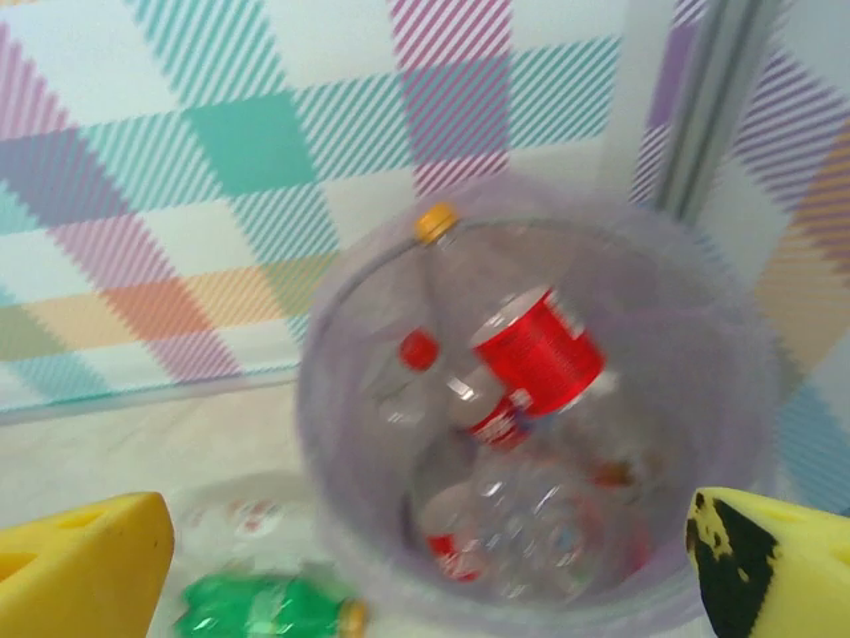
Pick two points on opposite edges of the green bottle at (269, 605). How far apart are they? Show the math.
Physical span ≈ 15.4 cm
Edges: (187, 605), (364, 605)
Apparent span = 364 - 187 = 177 px
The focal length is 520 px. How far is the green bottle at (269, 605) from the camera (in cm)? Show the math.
Depth = focal length * physical span / apparent span = 520 * 15.4 / 177 = 45.2 cm
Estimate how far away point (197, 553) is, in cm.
48.3
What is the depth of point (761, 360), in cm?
27.5
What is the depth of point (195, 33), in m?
0.369
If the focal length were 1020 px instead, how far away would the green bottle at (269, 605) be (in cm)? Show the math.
Depth = focal length * physical span / apparent span = 1020 * 15.4 / 177 = 88.7 cm
